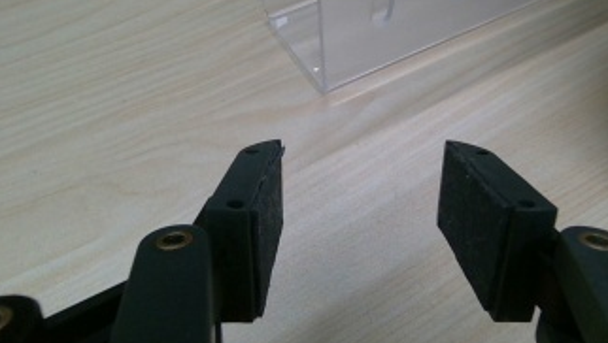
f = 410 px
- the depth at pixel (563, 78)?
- Approx. 7.2 inches
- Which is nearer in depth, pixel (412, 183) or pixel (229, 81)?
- Pixel (412, 183)
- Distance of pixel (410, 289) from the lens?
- Approx. 5.3 inches
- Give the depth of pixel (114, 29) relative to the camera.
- Approx. 8.9 inches
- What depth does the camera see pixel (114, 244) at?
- Approx. 6.1 inches
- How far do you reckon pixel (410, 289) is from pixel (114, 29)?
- Approx. 7.9 inches
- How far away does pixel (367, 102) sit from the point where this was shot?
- Approx. 7.2 inches
